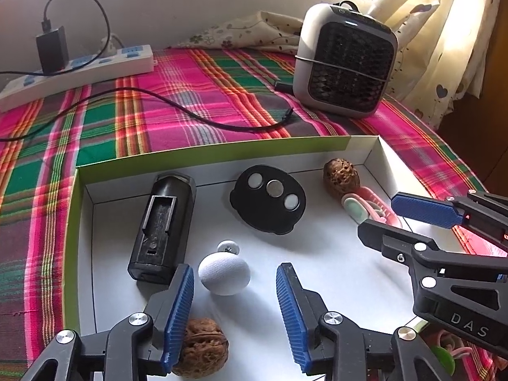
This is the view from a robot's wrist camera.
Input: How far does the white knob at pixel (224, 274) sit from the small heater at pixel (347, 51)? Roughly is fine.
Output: 10 inches
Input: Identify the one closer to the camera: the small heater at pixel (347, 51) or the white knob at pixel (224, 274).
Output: the white knob
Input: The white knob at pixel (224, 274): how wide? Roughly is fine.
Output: 1 inch
